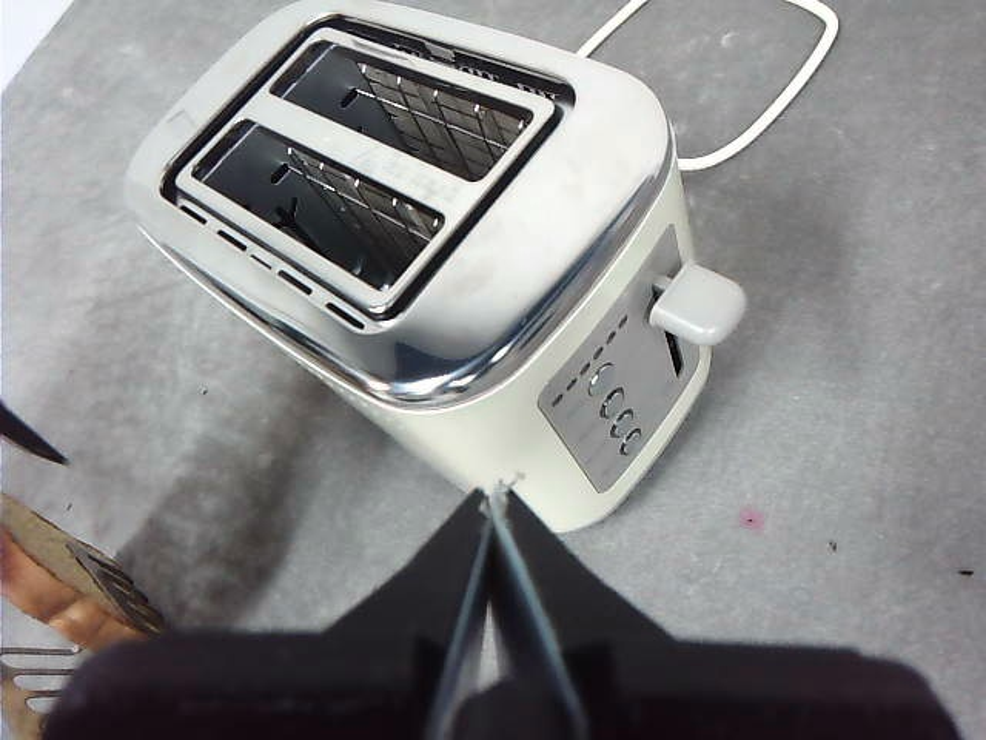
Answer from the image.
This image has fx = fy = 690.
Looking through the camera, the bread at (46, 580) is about 30.7 cm away.
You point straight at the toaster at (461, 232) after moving 1.5 cm to the left and 2.9 cm up.
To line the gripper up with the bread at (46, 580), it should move 20.2 cm to the left and 12.6 cm down.
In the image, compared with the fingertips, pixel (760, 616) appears lower.
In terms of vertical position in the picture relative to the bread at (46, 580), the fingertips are further up.
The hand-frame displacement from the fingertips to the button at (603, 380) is 3.8 cm to the right, 2.7 cm down and 12.8 cm forward.
